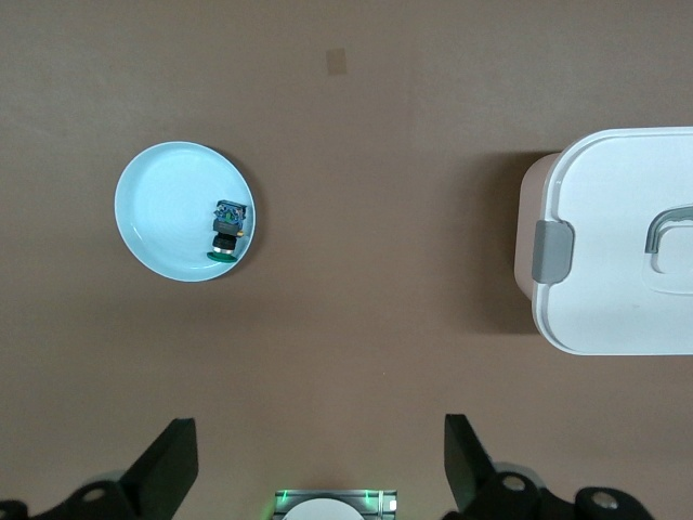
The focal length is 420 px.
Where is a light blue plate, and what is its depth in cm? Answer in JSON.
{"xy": [169, 190], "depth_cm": 56.1}
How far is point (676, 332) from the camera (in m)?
0.443
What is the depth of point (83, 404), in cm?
64.5
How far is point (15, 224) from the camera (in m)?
0.576
